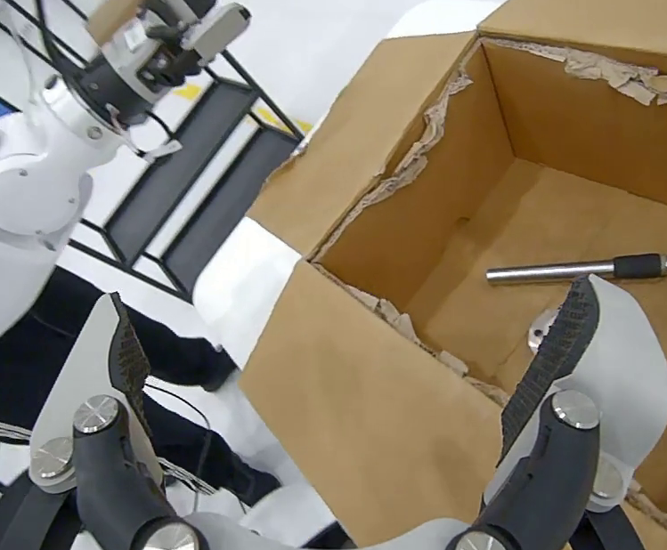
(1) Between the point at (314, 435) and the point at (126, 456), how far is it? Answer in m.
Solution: 0.228
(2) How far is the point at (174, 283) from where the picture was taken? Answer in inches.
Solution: 66.3
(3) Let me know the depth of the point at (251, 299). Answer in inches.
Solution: 23.4
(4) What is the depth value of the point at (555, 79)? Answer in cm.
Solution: 30.9
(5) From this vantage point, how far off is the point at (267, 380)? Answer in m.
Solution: 0.333
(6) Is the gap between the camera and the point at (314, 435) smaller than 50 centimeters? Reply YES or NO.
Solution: YES.
